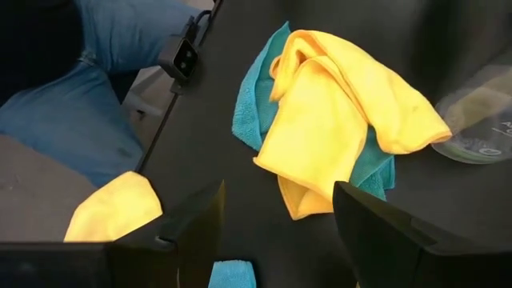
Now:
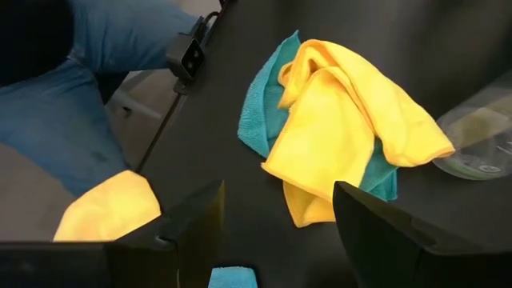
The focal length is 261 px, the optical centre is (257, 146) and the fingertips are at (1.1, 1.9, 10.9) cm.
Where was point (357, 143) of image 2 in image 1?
[347, 133]
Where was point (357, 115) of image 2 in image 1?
[347, 104]
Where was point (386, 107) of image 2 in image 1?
[378, 94]
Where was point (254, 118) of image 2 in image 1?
[246, 114]
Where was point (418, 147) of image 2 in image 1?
[413, 133]
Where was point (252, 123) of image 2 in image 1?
[245, 119]
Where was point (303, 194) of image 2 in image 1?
[297, 187]
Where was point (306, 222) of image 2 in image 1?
[301, 215]
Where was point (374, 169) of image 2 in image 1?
[370, 157]
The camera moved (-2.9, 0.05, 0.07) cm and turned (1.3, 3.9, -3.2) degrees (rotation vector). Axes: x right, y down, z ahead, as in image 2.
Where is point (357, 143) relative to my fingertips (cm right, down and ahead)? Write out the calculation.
Match in image 1: (347, 133)
Lens distortion: small
Without the rotation = (347, 133) rotated by (-1.3, -3.9, 3.2) degrees = (328, 144)
Shift in x = 328 - 357 = -29 px
Pixels from centre = 328 - 257 = 71 px
Depth = (focal length × move right - pixels from centre × move ahead) / shift = (261 × (-2.9) - 71 × 0.07) / (-29) = (-756.9 - 4.97) / (-29) = -761.87 / (-29) = 26.3 cm
Right of the camera = (x - centre x) × depth / focal length = (357 - 257) × 26.3 / 261 = 10.1 cm
Down from the camera = (y - centre y) × depth / focal length = (143 - 146) × 26.3 / 261 = -0.3 cm
Offset = (right, down, depth) - fingertips = (10.1, -0.3, 26.3) - (1.1, 1.9, 10.9) = (9.0, -2.2, 15.4) cm
If I closed now, would that point be between the fingertips? no
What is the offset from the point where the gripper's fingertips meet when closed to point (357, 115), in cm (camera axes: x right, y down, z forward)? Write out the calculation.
Match in image 1: (347, 104)
Lens distortion: small
Without the rotation = (347, 104) rotated by (-1.3, -3.9, 3.2) degrees = (329, 115)
Shift in x = 329 - 357 = -28 px
Pixels from centre = 329 - 257 = 72 px
Depth = (focal length × move right - pixels from centre × move ahead) / shift = (261 × (-2.9) - 72 × 0.07) / (-28) = (-756.9 - 5.04) / (-28) = -761.94 / (-28) = 27.2 cm
Right of the camera = (x - centre x) × depth / focal length = (357 - 257) × 27.2 / 261 = 10.4 cm
Down from the camera = (y - centre y) × depth / focal length = (115 - 146) × 27.2 / 261 = -3.2 cm
Offset = (right, down, depth) - fingertips = (10.4, -3.2, 27.2) - (1.1, 1.9, 10.9) = (9.3, -5.1, 16.3) cm
If I closed now, would that point be between the fingertips? no
